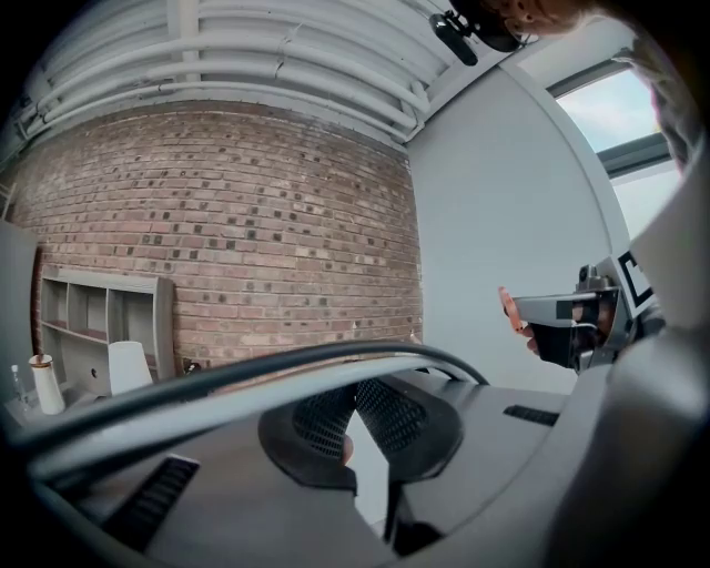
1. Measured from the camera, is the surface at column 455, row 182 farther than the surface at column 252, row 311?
yes
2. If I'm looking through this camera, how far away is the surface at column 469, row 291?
The camera is 34.7 inches from the surface at column 469, row 291.
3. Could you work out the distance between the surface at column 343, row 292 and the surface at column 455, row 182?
About 42.0 inches.
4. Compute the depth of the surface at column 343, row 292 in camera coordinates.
Looks like 33.8 inches.
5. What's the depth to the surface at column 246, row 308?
Roughly 25.2 inches.
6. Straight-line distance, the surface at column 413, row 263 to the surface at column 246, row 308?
Estimated: 40.2 inches.
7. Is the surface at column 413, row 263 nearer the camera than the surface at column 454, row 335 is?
no
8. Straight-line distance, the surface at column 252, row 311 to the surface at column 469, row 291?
Roughly 45.2 inches.
